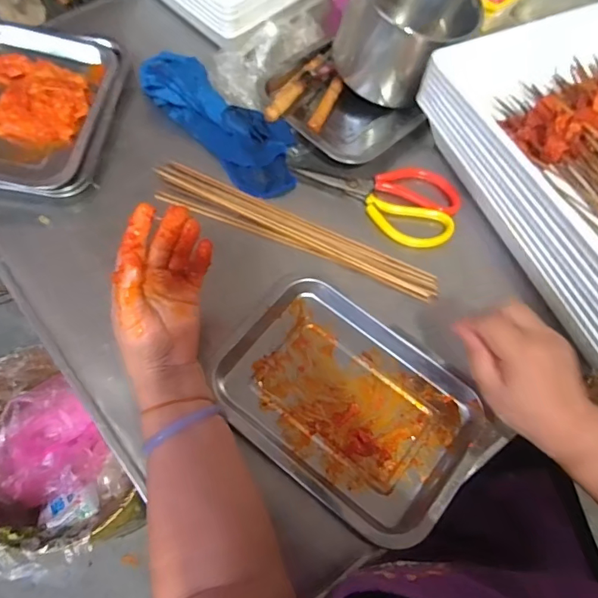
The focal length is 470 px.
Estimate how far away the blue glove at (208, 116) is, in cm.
56.8
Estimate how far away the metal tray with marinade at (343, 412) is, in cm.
46.1
